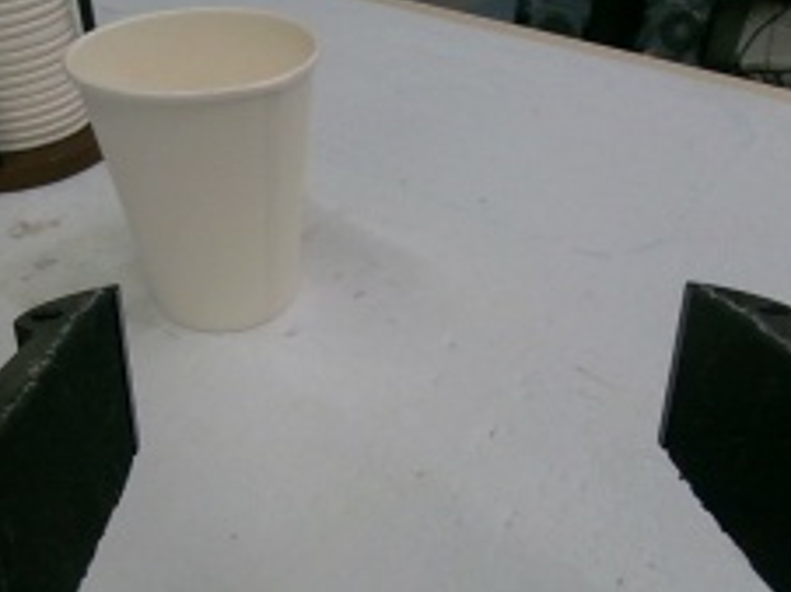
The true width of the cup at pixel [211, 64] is 60 mm.
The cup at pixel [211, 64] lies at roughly 258 mm from the camera.
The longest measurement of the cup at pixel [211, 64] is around 105 mm.
